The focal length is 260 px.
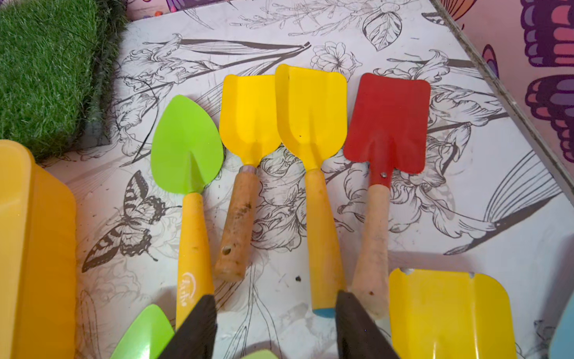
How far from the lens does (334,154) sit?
9.72 inches

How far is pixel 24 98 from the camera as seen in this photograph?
279 mm

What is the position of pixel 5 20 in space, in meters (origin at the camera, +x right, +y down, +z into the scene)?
(-0.382, -0.201, 0.325)

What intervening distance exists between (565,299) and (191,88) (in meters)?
0.364

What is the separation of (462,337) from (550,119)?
22.8cm

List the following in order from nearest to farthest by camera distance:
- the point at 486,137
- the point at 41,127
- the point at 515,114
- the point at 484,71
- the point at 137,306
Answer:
the point at 137,306, the point at 486,137, the point at 41,127, the point at 515,114, the point at 484,71

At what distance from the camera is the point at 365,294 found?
16.3cm

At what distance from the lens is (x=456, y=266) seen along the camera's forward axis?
203 millimetres

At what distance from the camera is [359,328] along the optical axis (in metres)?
0.079

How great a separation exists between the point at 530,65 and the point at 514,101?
1.49 inches

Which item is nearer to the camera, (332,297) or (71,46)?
(332,297)

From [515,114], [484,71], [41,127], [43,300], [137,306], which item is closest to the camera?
[43,300]

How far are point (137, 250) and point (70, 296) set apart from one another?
2.07 inches

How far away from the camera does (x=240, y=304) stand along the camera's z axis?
20.4cm

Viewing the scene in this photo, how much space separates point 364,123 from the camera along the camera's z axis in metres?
0.251

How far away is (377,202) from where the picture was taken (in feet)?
0.665

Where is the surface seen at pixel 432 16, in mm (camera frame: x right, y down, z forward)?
(172, -181, 306)

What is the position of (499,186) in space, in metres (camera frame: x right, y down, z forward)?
(0.173, 0.005, 0.222)

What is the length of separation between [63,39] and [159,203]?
25.3 cm

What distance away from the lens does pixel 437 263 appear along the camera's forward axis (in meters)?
0.205

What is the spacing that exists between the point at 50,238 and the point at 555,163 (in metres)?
0.456

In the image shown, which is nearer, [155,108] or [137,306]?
[137,306]

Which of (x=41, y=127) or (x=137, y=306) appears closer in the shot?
(x=137, y=306)
